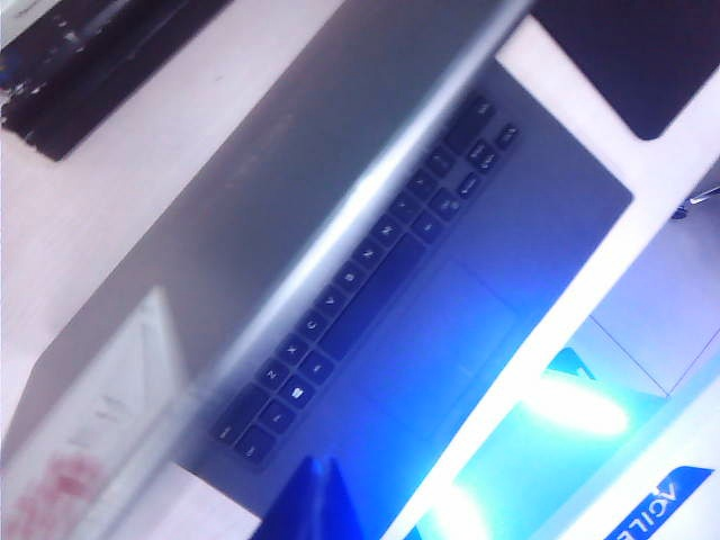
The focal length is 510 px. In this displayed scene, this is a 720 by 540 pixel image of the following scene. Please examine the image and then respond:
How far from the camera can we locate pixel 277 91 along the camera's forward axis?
1.009ft

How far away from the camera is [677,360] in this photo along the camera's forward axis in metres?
1.41

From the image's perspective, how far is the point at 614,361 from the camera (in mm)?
1361

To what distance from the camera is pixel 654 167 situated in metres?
0.37

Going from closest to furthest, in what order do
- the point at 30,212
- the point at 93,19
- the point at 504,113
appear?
the point at 93,19
the point at 30,212
the point at 504,113

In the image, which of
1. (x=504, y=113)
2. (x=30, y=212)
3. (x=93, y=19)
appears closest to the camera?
(x=93, y=19)

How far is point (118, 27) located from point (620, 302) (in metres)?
1.36

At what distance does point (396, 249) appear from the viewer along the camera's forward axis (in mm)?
323

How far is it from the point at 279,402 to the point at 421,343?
3.78 inches

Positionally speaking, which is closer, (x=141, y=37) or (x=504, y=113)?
(x=141, y=37)

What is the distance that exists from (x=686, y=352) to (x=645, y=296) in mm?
218

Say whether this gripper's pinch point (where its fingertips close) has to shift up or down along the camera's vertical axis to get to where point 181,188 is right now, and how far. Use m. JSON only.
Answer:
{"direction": "up", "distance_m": 0.088}

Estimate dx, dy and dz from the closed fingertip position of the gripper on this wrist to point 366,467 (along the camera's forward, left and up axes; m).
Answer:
(0.231, -0.007, -0.087)

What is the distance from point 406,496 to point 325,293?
14.4 centimetres

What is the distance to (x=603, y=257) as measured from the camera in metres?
0.36

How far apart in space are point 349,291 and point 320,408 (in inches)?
2.95

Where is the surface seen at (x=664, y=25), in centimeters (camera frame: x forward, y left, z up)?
(36.6, -21.1, 17.6)

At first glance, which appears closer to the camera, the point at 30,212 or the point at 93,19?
the point at 93,19

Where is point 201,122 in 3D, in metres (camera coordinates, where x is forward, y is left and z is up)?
(0.308, 0.101, 0.090)

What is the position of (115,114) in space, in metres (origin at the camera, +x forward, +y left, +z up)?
(0.298, 0.148, 0.091)

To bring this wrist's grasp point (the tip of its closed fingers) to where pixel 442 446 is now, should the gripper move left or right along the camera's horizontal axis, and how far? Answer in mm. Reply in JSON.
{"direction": "right", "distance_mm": 57}

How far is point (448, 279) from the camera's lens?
0.33 metres

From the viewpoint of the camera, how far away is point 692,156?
1.230 feet

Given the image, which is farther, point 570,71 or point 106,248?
point 570,71

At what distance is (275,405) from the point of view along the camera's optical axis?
0.31 meters

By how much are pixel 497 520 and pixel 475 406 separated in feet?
0.29

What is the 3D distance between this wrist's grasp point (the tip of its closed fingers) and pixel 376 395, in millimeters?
234
